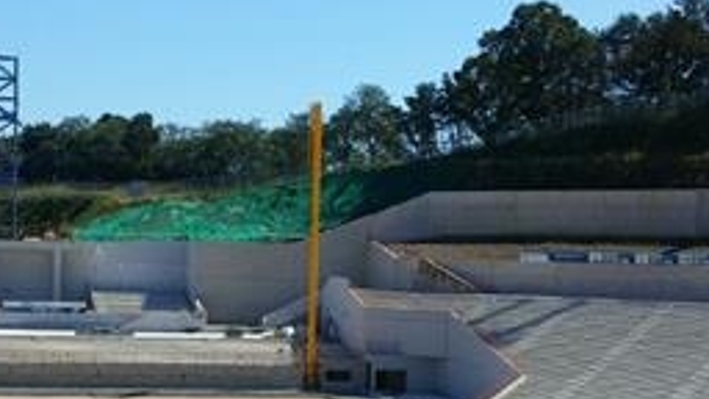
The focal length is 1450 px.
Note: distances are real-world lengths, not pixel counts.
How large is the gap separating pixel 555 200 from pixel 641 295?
11.8 metres

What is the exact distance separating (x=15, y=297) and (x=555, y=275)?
2747cm

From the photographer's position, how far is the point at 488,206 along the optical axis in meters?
71.0

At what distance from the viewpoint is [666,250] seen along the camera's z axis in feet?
201

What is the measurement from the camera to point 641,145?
82.7 meters

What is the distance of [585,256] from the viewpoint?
61.0m

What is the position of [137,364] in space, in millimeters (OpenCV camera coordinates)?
(-8478, 6435, 55966)

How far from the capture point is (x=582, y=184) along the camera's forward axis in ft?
258

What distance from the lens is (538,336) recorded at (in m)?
54.1

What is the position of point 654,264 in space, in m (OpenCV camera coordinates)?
(11.65, 2.60, 58.33)

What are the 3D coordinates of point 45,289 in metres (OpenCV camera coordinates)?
(-15.47, 4.48, 71.55)

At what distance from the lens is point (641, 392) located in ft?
156

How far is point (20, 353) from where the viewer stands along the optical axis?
55678mm

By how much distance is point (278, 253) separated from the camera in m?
71.0

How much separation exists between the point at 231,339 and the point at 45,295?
46.9 ft

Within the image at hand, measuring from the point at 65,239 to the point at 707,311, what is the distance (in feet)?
122

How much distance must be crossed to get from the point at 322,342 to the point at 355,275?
376 inches

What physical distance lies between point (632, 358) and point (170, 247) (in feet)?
93.6
